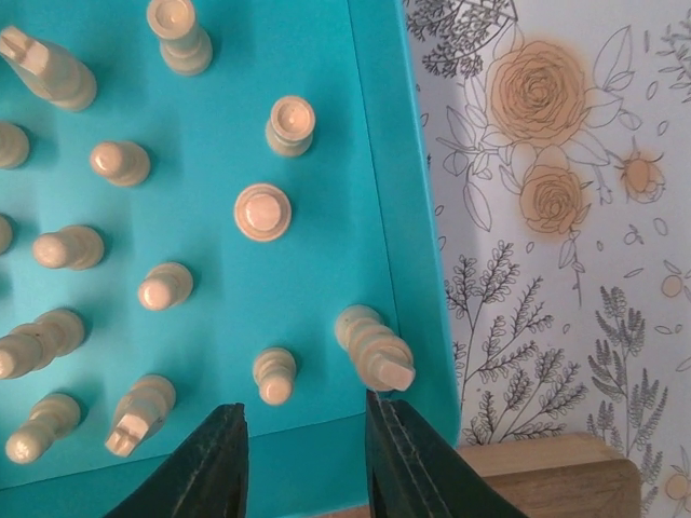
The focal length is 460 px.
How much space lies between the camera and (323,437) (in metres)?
0.165

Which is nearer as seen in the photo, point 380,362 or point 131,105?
point 380,362

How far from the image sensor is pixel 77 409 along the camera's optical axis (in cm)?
15.6

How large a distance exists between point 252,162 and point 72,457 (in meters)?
0.125

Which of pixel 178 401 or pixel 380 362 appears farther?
pixel 178 401

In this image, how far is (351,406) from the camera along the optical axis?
0.582 feet

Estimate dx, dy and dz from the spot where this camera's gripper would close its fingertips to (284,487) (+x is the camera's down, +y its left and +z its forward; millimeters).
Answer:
(34, 13, 44)

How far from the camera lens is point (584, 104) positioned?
0.188 meters

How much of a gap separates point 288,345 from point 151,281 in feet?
0.187

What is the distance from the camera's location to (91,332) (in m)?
0.158

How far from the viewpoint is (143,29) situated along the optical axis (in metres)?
0.153

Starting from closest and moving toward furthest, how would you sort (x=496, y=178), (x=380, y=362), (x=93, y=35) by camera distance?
(x=380, y=362), (x=93, y=35), (x=496, y=178)

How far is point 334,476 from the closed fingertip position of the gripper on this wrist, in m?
0.055

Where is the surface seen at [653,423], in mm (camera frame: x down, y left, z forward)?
(70, -131, 206)

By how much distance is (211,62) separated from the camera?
158 mm

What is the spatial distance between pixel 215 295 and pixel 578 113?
0.510 ft

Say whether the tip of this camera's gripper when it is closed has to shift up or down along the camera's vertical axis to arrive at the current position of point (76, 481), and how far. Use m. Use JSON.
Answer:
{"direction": "down", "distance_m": 0.045}

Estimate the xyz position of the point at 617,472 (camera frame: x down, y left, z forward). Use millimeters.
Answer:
(78, -99, 176)

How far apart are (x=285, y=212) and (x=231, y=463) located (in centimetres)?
6.7

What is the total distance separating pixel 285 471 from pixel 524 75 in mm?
167

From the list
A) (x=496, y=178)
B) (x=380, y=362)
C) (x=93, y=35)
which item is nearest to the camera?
(x=380, y=362)

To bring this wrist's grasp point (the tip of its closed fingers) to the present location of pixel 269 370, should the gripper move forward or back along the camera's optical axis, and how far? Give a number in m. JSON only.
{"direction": "forward", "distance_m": 0.060}

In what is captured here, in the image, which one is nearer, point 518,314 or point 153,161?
point 153,161

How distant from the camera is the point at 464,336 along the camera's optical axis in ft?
0.613

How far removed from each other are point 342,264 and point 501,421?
93mm

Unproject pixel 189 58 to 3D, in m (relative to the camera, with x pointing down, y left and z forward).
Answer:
(-0.065, 0.051, 0.146)

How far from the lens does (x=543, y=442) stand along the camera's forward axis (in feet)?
0.630
